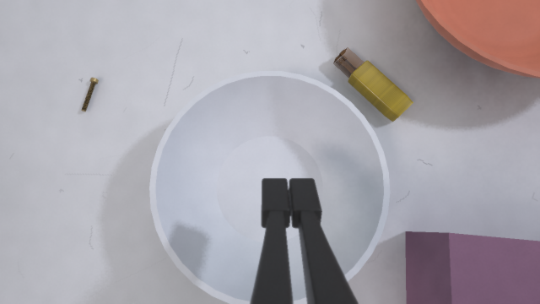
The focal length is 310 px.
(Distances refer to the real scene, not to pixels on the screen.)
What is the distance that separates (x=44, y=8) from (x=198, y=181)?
0.170 metres

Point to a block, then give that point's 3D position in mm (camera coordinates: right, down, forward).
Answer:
(471, 269), at (86, 51, 133)

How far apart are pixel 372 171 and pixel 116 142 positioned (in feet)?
0.507

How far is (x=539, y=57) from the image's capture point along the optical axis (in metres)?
0.197

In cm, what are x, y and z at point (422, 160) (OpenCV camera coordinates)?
(9.4, 0.5, 19.1)

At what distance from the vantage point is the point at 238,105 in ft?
0.588

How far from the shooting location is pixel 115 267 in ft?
0.580

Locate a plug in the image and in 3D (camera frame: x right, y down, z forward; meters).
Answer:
(373, 84), at (0.064, -0.041, 0.190)

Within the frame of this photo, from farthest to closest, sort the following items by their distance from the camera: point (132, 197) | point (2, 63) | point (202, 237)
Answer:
1. point (2, 63)
2. point (132, 197)
3. point (202, 237)

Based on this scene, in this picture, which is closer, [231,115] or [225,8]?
[231,115]

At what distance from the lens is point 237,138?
7.39 inches

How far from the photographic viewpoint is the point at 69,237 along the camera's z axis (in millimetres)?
181

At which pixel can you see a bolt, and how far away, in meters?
[89,94], 0.198 meters

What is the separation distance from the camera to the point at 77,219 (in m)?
0.183

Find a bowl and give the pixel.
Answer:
(250, 149)

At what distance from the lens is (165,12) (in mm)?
216

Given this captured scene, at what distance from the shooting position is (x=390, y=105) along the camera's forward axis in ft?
0.614

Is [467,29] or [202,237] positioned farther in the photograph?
[467,29]

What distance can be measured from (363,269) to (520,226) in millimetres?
97

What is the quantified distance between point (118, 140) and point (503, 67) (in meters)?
0.224

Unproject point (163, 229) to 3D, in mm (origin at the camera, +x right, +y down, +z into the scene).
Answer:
(-51, 37, 149)
